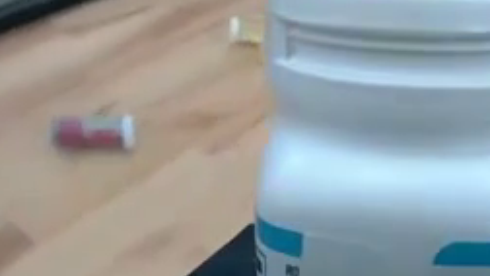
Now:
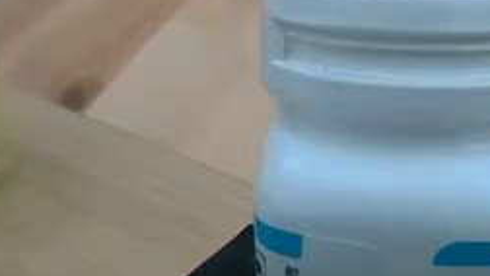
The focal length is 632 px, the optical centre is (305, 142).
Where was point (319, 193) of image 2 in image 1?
moved
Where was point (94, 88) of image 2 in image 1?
out of view
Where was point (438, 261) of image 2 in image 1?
moved
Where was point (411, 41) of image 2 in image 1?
moved
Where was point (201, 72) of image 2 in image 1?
out of view
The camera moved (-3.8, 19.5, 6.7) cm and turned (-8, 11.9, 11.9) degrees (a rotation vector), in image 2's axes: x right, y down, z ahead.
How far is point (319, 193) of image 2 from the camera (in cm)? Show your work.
In image 1: it moved, so can't triangulate
Estimated depth ≈ 7.4 cm
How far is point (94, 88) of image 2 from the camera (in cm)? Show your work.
In image 1: out of view, so can't triangulate
Estimated depth ≈ 25.3 cm
